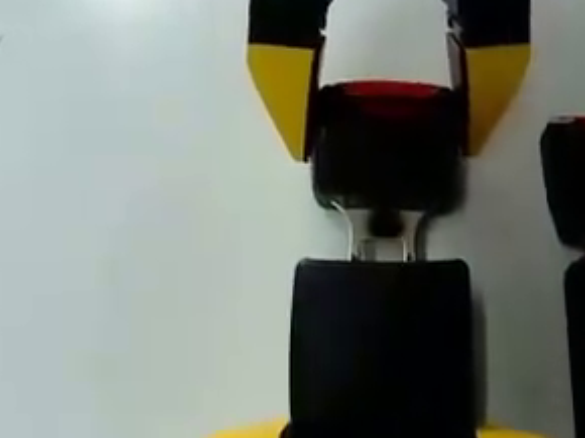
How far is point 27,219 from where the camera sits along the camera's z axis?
0.18 meters

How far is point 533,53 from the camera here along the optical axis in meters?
0.16

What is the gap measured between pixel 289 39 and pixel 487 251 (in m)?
0.09

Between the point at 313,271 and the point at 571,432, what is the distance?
97mm

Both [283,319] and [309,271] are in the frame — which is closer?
[309,271]

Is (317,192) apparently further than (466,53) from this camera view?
Yes

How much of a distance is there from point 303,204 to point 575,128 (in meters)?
0.10

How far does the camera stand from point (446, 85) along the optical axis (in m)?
0.16

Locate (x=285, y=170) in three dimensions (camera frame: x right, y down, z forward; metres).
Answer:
(-0.003, -0.018, 0.161)

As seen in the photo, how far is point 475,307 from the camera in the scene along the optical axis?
125mm

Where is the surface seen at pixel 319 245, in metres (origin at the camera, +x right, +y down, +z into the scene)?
(0.009, 0.009, 0.146)

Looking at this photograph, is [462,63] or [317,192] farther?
[317,192]

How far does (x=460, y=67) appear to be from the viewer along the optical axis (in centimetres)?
11.8

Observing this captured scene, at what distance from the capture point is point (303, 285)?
108 millimetres

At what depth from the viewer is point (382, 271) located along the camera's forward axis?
0.10m

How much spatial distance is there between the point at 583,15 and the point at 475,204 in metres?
0.13

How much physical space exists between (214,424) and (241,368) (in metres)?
0.02

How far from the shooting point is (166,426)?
131 mm

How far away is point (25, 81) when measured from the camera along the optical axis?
23.7 cm

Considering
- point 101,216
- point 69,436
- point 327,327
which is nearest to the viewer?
point 327,327

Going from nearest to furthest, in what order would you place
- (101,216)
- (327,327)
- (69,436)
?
(327,327), (69,436), (101,216)

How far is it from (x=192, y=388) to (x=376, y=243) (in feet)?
0.26

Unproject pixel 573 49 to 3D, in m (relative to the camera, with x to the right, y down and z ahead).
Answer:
(0.128, -0.081, 0.157)
